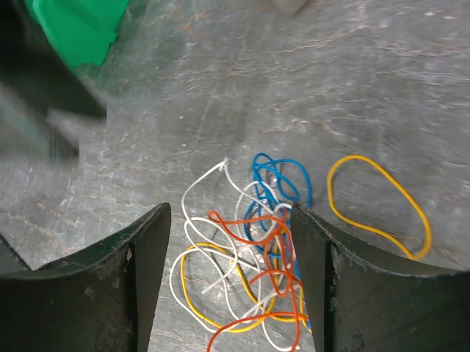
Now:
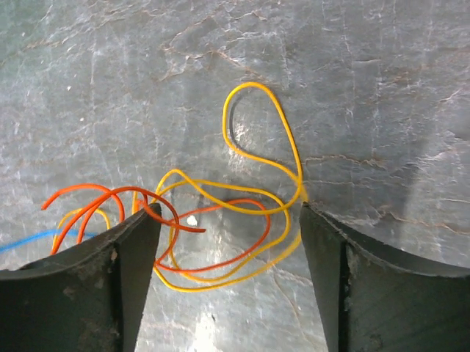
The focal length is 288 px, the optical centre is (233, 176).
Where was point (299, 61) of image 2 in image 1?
[394, 149]
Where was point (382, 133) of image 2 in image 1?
[460, 229]
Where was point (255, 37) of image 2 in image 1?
[359, 120]
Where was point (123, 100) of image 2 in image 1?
[226, 140]
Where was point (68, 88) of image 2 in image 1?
[180, 117]
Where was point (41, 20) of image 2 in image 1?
[176, 61]
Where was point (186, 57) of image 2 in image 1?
[293, 120]
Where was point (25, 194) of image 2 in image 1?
[111, 193]
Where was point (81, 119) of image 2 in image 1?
[184, 144]
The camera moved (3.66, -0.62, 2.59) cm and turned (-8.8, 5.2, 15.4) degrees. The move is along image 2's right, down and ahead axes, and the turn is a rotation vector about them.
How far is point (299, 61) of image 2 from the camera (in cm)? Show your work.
Match in image 1: (394, 149)
Lens distortion: small
With the camera's turn undone = (394, 149) rotated by (8.8, -5.2, -15.4) degrees = (348, 67)
Shift in x = 348 - 299 = 49 px
Pixels from centre = 348 - 233 = 115 px
Depth = (focal length * move right - pixels from centre * move ahead) / shift = (288 * 3.66 - 115 * 2.59) / 49 = (1054.08 - 297.85) / 49 = 756.23 / 49 = 15.4 cm
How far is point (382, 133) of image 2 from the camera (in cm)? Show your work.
Match in image 1: (460, 229)
Lens distortion: small
With the camera's turn undone = (460, 229) rotated by (8.8, -5.2, -15.4) degrees = (420, 128)
Shift in x = 420 - 382 = 38 px
Pixels from centre = 420 - 233 = 187 px
Depth = (focal length * move right - pixels from centre * move ahead) / shift = (288 * 3.66 - 187 * 2.59) / 38 = (1054.08 - 484.33) / 38 = 569.75 / 38 = 15.0 cm
